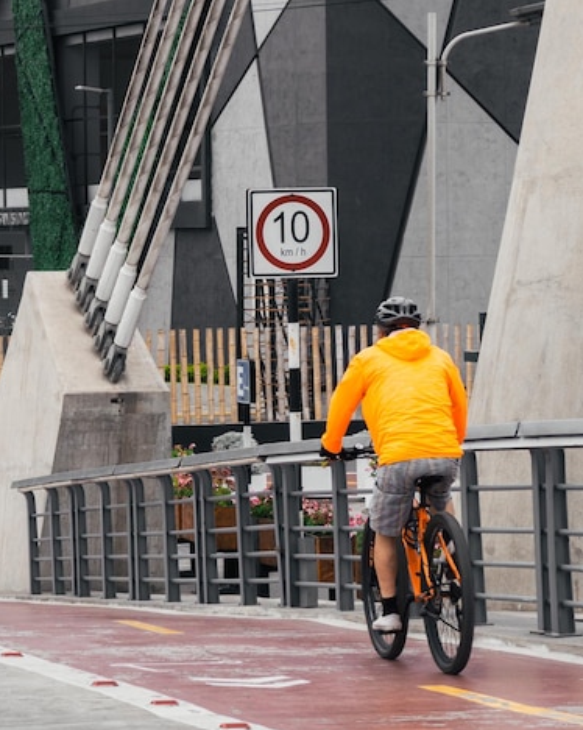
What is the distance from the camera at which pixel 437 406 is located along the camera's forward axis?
10.8 m

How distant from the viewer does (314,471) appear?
22788mm

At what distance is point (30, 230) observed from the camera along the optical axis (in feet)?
214

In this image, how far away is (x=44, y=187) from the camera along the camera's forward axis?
6381 cm

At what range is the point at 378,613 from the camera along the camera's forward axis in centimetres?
1156

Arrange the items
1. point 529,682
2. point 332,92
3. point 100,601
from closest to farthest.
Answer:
1. point 529,682
2. point 100,601
3. point 332,92

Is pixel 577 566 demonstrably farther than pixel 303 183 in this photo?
No

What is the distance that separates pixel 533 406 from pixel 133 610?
434cm

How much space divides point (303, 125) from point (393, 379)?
42.3m

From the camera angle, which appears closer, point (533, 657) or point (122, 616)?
point (533, 657)

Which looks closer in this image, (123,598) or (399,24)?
(123,598)

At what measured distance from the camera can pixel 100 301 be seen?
76.2 ft

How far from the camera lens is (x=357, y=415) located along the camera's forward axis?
162 feet

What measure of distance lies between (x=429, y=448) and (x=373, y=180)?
42.5 metres

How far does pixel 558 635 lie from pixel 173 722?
363cm

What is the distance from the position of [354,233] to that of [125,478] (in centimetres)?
3432

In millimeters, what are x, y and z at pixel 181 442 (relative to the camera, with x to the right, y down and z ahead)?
(-2187, 1535, 45027)

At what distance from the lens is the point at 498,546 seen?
1475 cm

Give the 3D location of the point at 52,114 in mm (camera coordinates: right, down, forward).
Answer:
(-6683, -6987, 63025)

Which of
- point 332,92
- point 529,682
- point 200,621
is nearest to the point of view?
point 529,682

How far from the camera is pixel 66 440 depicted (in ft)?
75.0

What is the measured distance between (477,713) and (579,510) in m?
5.51

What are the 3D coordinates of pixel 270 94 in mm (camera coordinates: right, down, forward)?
(-500, -6428, 53646)
